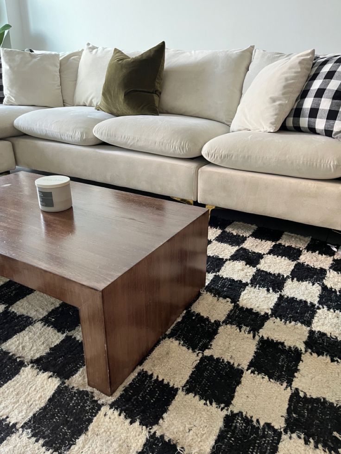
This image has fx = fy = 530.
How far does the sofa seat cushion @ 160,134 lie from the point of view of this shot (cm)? around 247.5 cm
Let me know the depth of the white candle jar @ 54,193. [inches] around 71.6 in
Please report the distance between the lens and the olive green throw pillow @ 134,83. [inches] around 110.2 in
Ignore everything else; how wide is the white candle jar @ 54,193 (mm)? around 118 mm
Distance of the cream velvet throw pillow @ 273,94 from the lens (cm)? around 241.5 cm
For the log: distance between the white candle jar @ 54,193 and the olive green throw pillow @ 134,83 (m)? around 1.190 m
